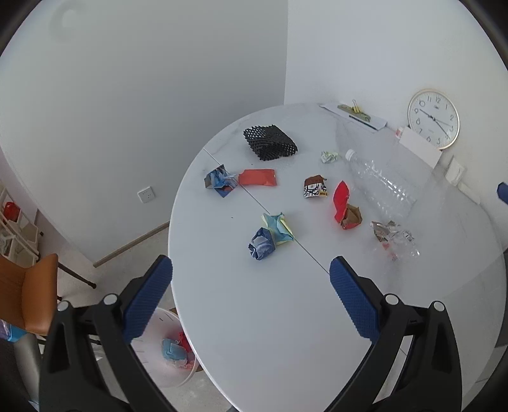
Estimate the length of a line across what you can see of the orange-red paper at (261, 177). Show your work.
True size: about 8.3 cm
Edges: (238, 177), (275, 177)
Apparent size = 275 - 238 = 37 px
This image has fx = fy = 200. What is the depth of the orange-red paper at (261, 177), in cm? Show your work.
Depth = focal length * true size / apparent size = 200 * 8.3 / 37 = 44.9 cm
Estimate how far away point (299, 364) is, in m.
0.200
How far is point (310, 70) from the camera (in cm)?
89.7
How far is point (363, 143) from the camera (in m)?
0.581
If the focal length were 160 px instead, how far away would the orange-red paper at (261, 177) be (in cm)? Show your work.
Depth = focal length * true size / apparent size = 160 * 8.3 / 37 = 35.9 cm
